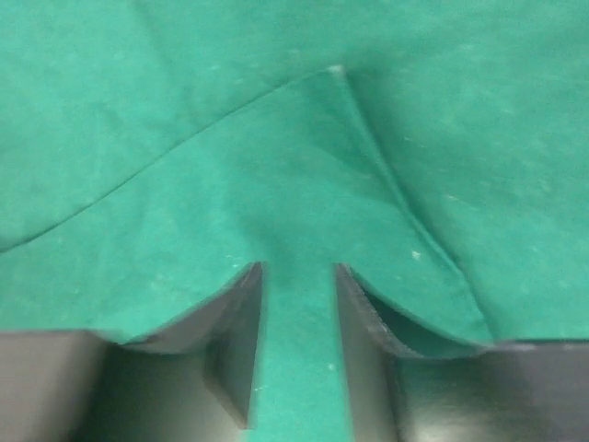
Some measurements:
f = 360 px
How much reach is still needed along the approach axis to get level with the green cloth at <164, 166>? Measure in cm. Approximately 8.2 cm.
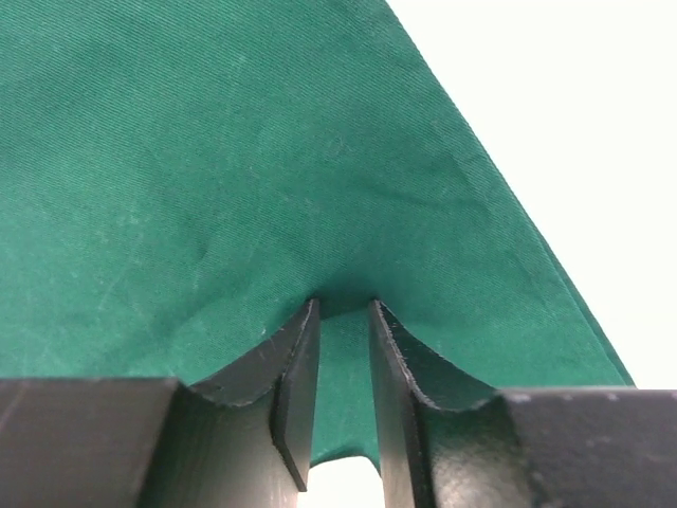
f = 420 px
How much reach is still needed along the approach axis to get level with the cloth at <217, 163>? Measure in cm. Approximately 2.3 cm.
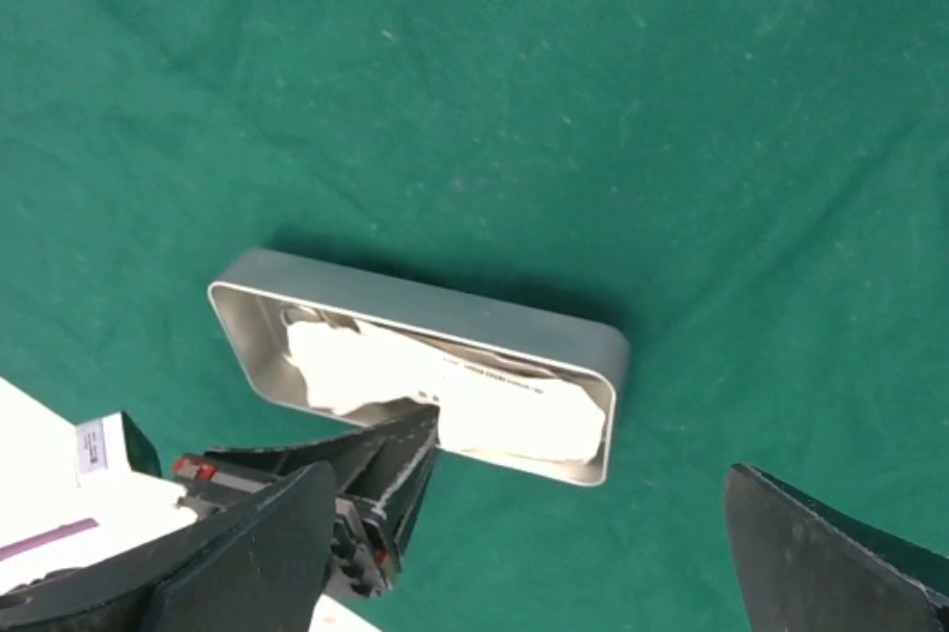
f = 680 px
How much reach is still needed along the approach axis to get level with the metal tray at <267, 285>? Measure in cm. Approximately 15.8 cm.
